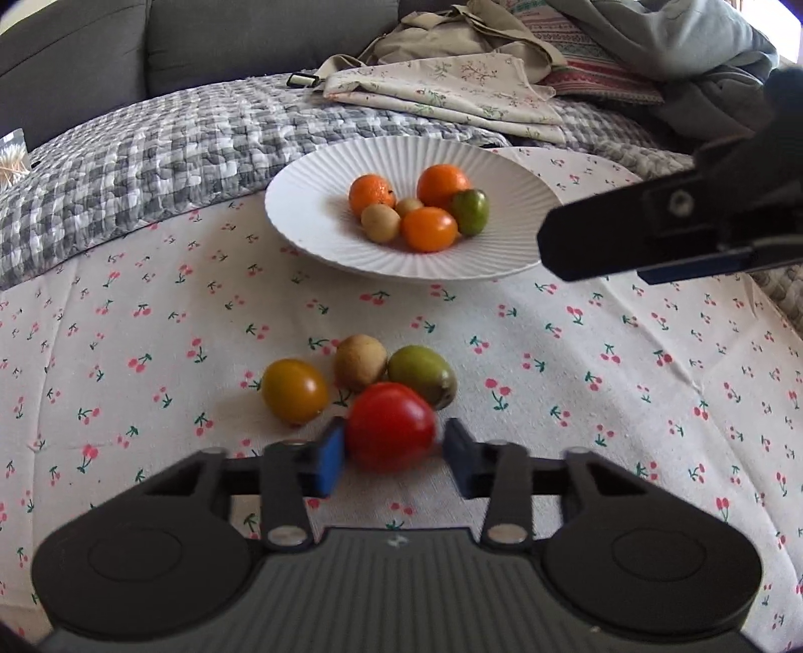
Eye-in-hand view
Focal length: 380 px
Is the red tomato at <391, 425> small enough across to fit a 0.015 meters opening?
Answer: No.
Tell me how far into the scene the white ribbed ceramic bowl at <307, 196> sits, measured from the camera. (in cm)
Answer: Roughly 26.2 centimeters.
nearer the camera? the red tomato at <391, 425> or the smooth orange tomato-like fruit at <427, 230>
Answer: The red tomato.
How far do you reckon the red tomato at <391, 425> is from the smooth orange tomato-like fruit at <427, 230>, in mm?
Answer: Roughly 150 millimeters.
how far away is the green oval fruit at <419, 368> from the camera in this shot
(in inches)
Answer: Roughly 6.7 inches.
